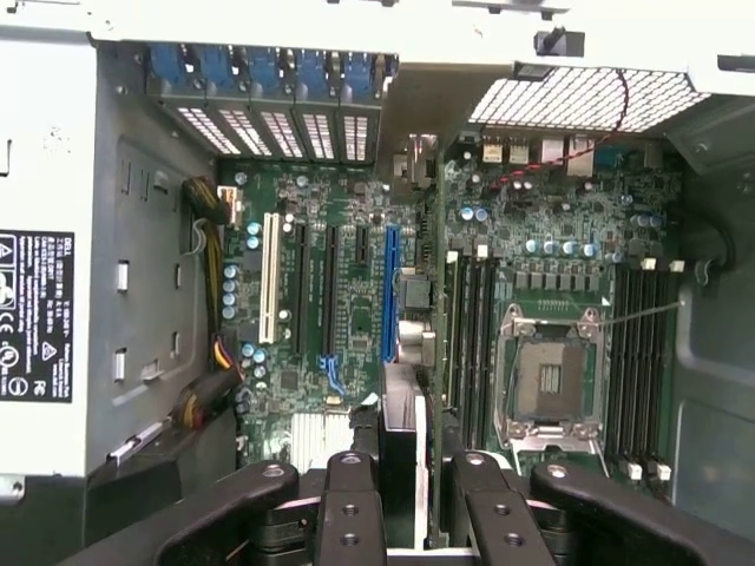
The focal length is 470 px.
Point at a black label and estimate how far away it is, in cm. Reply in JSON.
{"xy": [35, 258], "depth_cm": 17.1}
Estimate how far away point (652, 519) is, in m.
0.084
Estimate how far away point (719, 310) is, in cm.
29.8
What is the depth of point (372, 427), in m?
0.135
